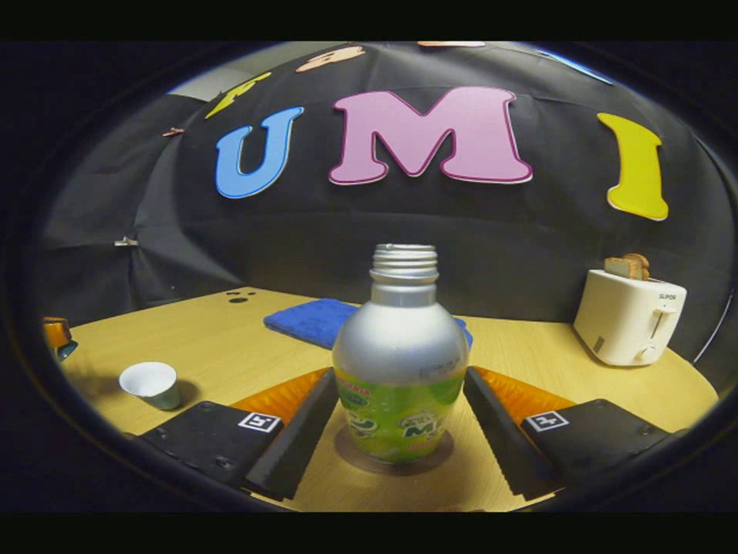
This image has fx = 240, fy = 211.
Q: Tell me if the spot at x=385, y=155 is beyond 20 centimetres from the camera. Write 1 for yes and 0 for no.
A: 1
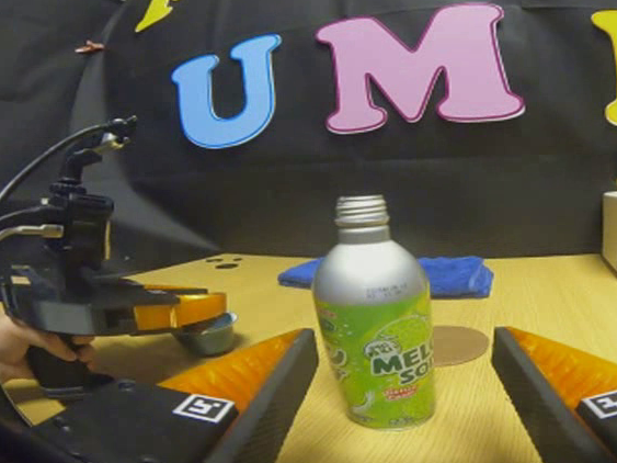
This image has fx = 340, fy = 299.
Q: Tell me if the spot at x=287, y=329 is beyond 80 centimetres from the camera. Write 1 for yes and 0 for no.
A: 0
